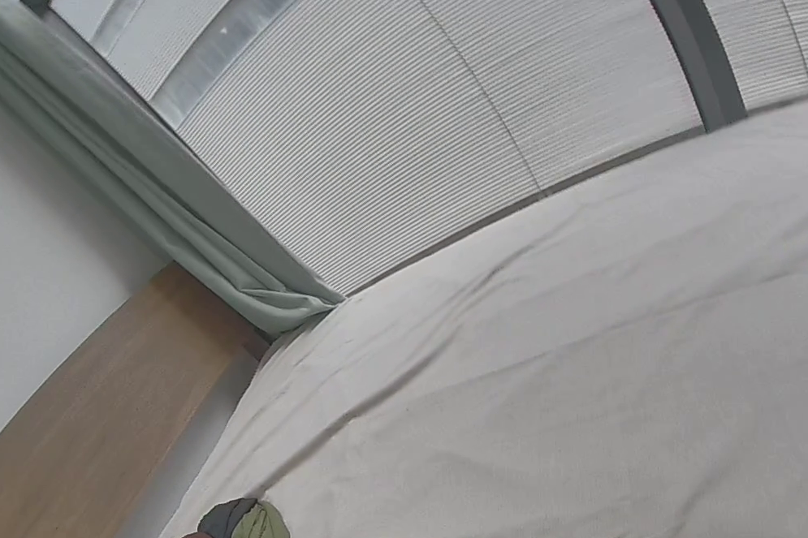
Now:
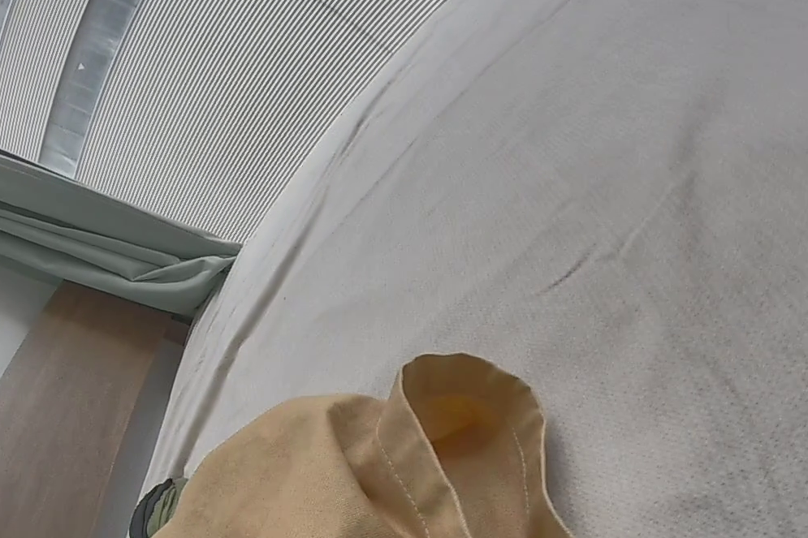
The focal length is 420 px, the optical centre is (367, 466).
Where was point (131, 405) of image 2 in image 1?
[200, 398]
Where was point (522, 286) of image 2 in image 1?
[588, 531]
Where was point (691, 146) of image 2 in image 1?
[691, 504]
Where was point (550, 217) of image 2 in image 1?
[615, 500]
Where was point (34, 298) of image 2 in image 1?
[143, 266]
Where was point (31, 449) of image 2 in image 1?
[104, 406]
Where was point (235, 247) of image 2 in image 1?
[335, 297]
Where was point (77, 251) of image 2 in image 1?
[200, 245]
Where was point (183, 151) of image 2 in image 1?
[325, 200]
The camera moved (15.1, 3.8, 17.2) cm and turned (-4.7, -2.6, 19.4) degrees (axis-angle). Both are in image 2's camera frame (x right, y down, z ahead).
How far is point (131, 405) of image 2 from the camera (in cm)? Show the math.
Same point in image 1: (200, 398)
Lens distortion: too large to triangulate
Depth ≈ 112.6 cm
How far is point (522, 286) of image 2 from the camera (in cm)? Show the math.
Same point in image 1: (588, 531)
Lens distortion: too large to triangulate
Depth ≈ 17.1 cm
